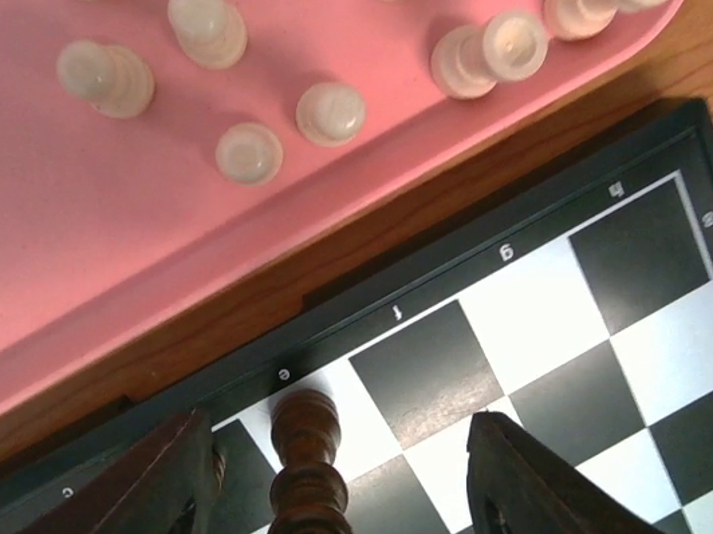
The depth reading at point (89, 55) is 96 mm.
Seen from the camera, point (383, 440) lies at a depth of 140 mm.
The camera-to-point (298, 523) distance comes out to 94 mm.
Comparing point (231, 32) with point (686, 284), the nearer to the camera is point (231, 32).
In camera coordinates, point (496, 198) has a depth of 137 mm.
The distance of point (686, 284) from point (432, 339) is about 70 mm.
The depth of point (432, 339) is 135 mm.
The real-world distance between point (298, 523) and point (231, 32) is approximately 100 mm.
